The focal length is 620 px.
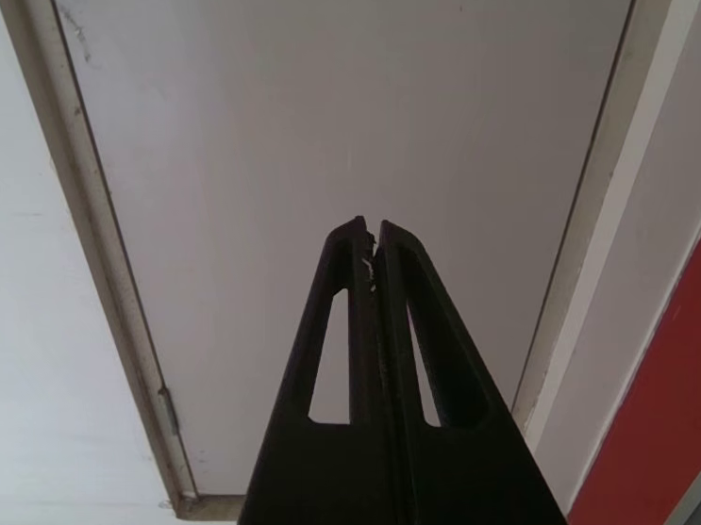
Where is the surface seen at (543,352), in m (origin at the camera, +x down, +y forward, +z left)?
(0.117, 0.821, -0.251)

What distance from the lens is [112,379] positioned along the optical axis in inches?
31.48

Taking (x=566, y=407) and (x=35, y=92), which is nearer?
(x=35, y=92)

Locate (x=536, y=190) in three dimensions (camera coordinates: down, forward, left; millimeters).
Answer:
(-76, 663, -194)

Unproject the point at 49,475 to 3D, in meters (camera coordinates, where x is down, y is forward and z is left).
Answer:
(0.340, 0.951, 0.481)

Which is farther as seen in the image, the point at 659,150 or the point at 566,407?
the point at 566,407

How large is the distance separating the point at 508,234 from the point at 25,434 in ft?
2.41

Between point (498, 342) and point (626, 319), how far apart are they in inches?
6.20

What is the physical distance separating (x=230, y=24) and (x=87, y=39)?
0.13 meters

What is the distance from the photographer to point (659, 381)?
0.72m

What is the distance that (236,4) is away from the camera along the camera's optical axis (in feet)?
1.73

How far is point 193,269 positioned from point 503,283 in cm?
36.6

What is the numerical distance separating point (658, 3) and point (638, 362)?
420 mm

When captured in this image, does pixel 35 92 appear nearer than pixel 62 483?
Yes

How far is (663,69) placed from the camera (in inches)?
21.91

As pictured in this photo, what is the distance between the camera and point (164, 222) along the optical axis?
2.207 feet

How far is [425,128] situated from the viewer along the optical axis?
0.61 m

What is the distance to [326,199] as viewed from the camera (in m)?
0.66

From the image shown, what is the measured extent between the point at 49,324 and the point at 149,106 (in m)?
0.32

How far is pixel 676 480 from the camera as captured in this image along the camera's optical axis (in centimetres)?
69.5

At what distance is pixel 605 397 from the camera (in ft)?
2.68
